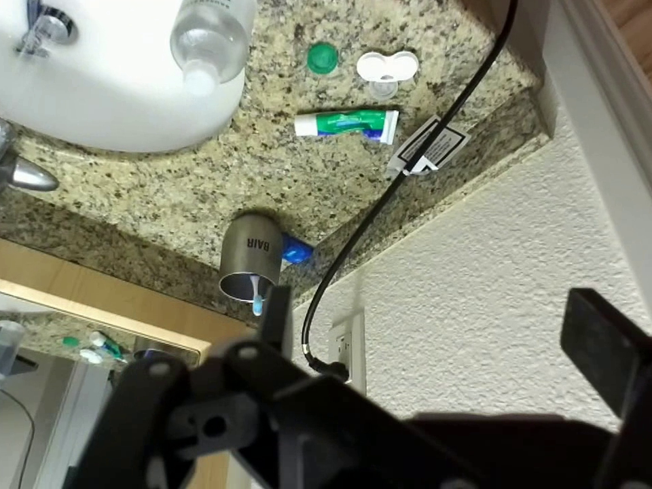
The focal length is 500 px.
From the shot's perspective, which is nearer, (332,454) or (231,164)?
(332,454)

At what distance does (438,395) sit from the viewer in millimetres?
504

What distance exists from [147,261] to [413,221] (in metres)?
0.414

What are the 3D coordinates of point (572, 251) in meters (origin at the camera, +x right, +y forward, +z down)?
(0.219, 0.439, 0.006)

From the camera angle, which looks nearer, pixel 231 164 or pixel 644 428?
pixel 644 428

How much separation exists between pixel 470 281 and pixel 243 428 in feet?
1.444

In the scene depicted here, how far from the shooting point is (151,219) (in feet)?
2.452

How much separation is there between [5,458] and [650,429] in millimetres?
2208

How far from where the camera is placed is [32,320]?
102.1cm

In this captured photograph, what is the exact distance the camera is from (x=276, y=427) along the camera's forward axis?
9.6 centimetres

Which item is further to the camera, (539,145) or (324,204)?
(324,204)

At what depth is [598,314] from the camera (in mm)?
138

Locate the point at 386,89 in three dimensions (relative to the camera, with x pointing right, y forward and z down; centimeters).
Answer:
(6.7, 54.4, -16.9)

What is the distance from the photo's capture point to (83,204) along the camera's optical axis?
724 millimetres

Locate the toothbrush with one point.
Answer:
[257,299]

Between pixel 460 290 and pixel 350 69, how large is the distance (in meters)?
0.262

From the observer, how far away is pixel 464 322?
510 millimetres

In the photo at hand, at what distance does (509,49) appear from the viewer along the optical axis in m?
0.496
